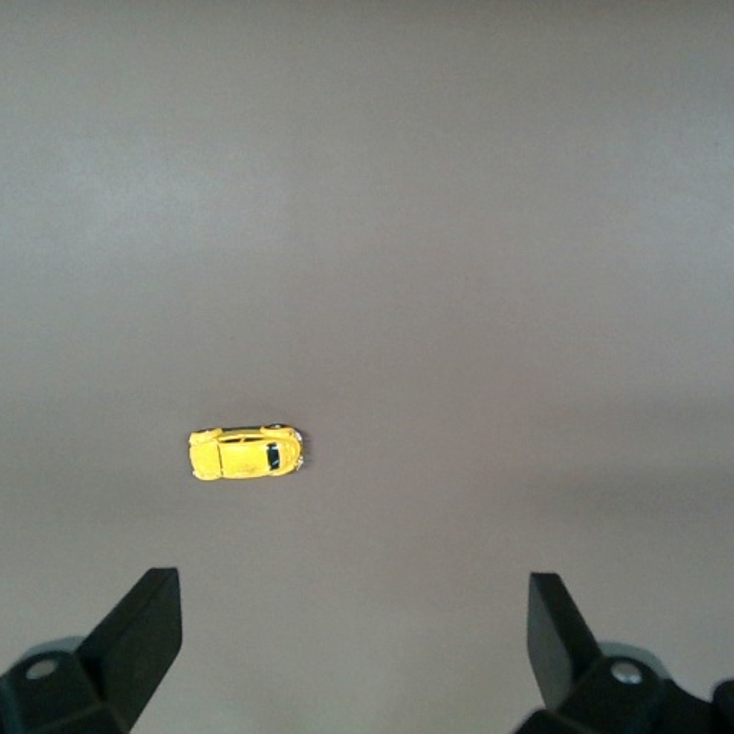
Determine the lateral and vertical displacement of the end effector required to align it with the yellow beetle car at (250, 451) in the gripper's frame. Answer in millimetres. Move the gripper 121 millimetres to the left and 59 millimetres down.
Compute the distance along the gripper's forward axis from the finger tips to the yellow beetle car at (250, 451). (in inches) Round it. 15 inches more.
